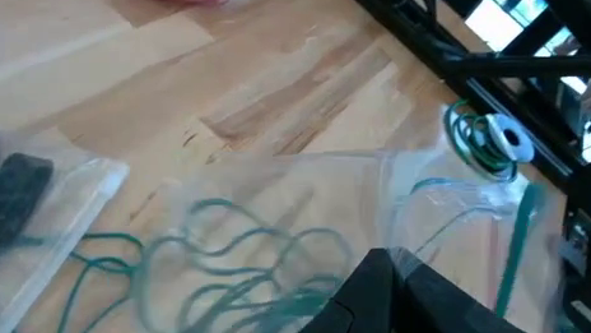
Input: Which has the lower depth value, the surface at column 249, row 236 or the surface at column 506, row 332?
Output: The surface at column 506, row 332, I think.
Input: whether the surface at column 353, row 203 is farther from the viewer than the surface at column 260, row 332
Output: yes
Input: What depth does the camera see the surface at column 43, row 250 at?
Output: Depth: 23.9 cm.
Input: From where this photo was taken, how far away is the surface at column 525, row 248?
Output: The depth is 41.2 cm.
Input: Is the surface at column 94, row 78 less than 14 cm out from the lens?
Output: no
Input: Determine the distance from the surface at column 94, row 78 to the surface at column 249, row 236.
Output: Straight line: 16.1 cm.
